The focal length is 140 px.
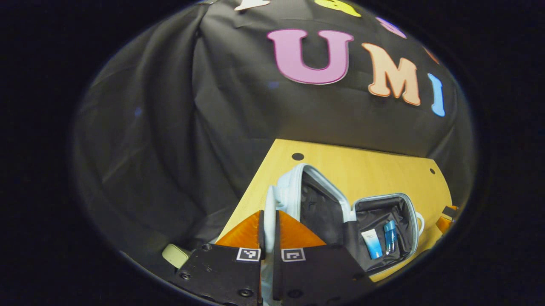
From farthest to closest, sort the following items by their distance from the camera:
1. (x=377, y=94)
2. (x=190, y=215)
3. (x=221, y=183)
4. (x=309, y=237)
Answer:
1. (x=221, y=183)
2. (x=190, y=215)
3. (x=377, y=94)
4. (x=309, y=237)

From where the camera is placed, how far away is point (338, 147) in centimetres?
64.5

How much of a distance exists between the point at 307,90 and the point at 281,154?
344mm

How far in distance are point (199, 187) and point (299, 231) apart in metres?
0.746

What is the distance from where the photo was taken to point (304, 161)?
1.876ft

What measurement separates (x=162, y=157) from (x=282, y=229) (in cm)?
59.3

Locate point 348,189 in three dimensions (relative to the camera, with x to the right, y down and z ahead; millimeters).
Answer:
(277, 141, 421)

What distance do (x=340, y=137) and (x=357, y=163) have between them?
0.170m

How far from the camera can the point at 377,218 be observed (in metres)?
0.283

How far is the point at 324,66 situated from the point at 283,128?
389 mm

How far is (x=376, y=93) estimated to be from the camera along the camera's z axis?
0.392 m

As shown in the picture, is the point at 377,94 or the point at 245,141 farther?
the point at 245,141

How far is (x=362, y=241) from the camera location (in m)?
0.232

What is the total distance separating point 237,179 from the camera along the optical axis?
2.986 ft

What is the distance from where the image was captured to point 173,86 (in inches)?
15.33

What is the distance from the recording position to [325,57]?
0.359m

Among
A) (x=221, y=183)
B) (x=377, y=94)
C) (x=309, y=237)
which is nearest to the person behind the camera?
(x=309, y=237)

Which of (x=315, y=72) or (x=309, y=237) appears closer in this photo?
(x=309, y=237)

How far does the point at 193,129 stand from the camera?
574mm

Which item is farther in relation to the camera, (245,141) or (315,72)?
(245,141)

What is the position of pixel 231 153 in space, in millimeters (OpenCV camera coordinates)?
(-244, -9, 800)

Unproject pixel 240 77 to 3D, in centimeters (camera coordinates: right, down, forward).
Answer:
(-14.0, -39.6, 50.6)

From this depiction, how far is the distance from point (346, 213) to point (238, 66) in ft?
2.378
